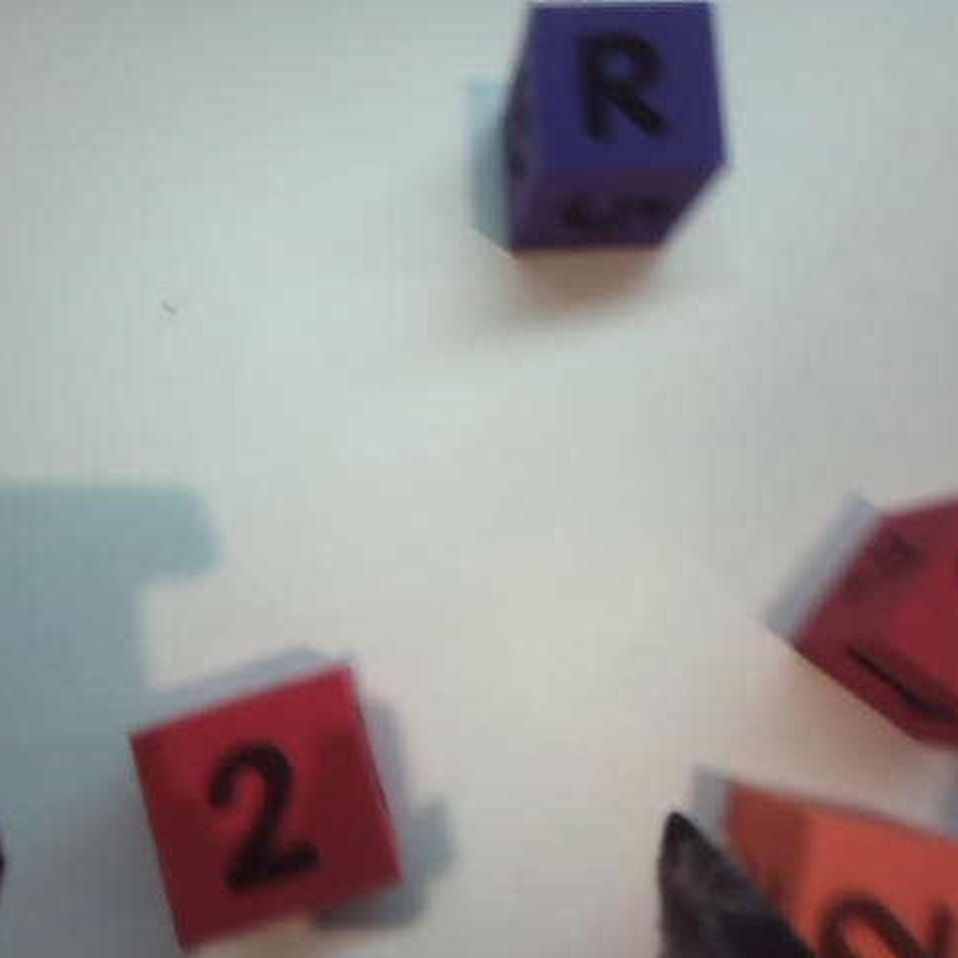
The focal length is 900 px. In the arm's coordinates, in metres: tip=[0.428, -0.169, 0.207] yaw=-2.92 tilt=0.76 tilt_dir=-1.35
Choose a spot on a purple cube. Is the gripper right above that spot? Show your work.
Purple cube: at (615, 120)
Spot straight below the gripper: (367, 772)
Error right in the picture ≈ 0.061 m
Error up in the picture ≈ 0.165 m
Picture right, in the arm's axes = (cos(yaw), sin(yaw)) = (cos(-2.92), sin(-2.92)) = (-0.976, -0.220)
Picture up, in the arm's axes = (-sin(yaw), cos(yaw)) = (0.220, -0.976)
Move = error right * picture right + error up * picture up = 0.061 * (-0.976, -0.220) + 0.165 * (0.220, -0.976) = (-0.023, -0.174) m
Goal = tip + move = (0.428, -0.169) + (-0.023, -0.174) = (0.405, -0.343) m
Distance to move = sqrt((-0.023)^2 + (-0.174)^2) = 0.176 m
Lined up (within 0.02 m)? 0.176 >= 0.02, so no
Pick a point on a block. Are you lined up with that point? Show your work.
Block: at (268, 819)
Spot straight below the gripper: (367, 772)
Error right in the picture ≈ -0.022 m
Error up in the picture ≈ -0.010 m
Picture right, in the arm's axes = (cos(yaw), sin(yaw)) = (cos(-2.92), sin(-2.92)) = (-0.976, -0.220)
Picture up, in the arm's axes = (-sin(yaw), cos(yaw)) = (0.220, -0.976)
Move = error right * picture right + error up * picture up = -0.022 * (-0.976, -0.220) + (-0.010) * (0.220, -0.976) = (0.019, 0.015) m
Goal = tip + move = (0.428, -0.169) + (0.019, 0.015) = (0.447, -0.154) m
Distance to move = sqrt(0.019^2 + 0.015^2) = 0.024 m
Lined up (within 0.02 m)? 0.024 >= 0.02, so no
